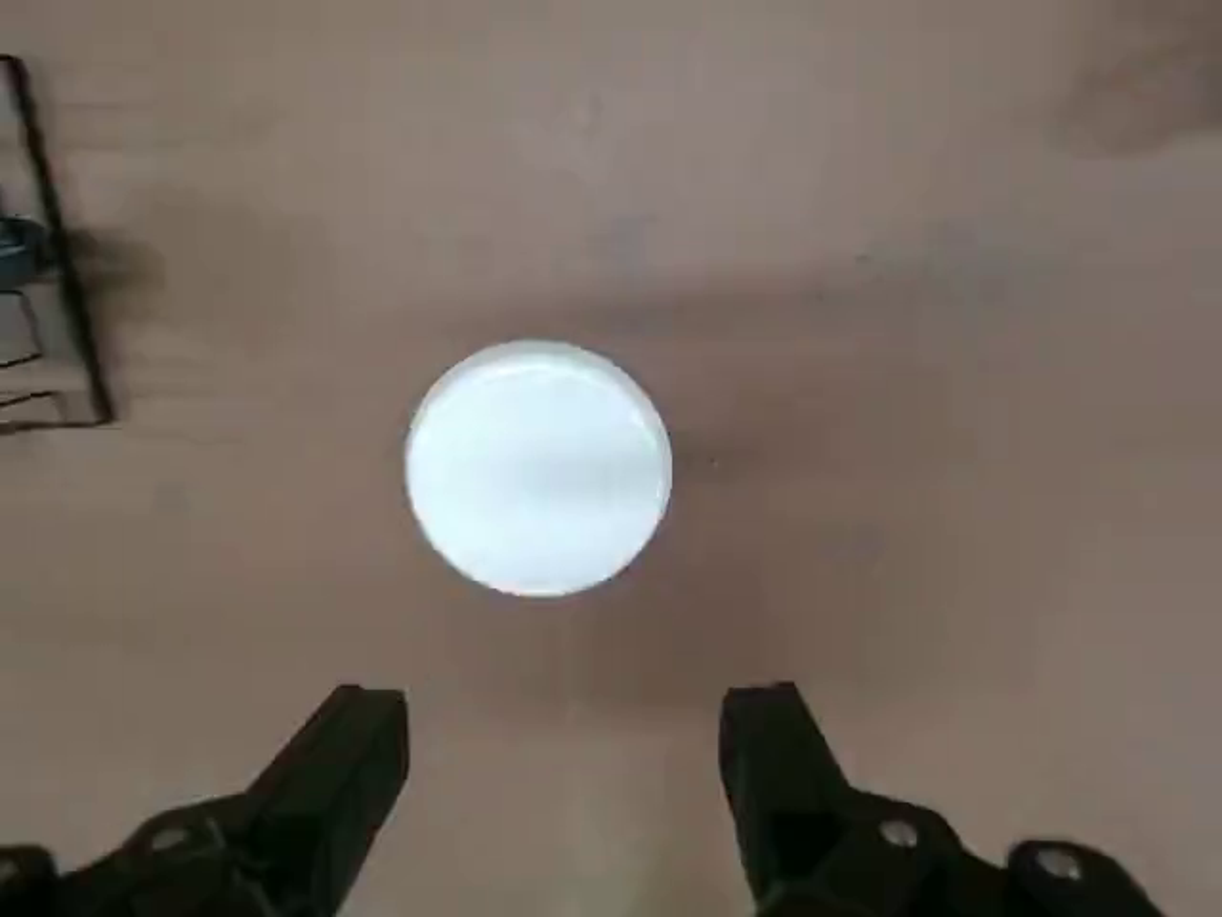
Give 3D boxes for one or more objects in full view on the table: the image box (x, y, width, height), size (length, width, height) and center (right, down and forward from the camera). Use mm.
- white round plate: [405, 342, 267, 254]; [176, 172, 34]; [-49, 10, 501] mm

